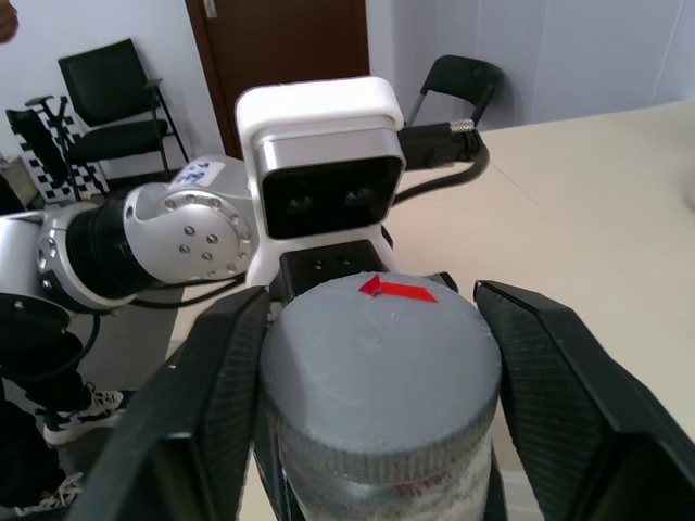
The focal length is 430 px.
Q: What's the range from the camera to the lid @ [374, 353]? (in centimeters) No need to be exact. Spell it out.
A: Eight centimetres.
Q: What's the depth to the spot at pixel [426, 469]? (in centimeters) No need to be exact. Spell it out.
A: Seven centimetres.
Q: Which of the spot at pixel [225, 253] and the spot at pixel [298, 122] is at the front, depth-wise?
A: The spot at pixel [298, 122].
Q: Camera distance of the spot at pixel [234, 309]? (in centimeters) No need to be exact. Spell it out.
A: Eight centimetres.
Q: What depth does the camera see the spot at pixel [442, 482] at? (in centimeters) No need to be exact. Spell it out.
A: Eight centimetres.
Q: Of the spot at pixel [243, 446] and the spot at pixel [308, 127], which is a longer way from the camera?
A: The spot at pixel [308, 127].
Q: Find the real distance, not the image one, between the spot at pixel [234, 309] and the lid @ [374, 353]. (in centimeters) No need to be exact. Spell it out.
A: Three centimetres.
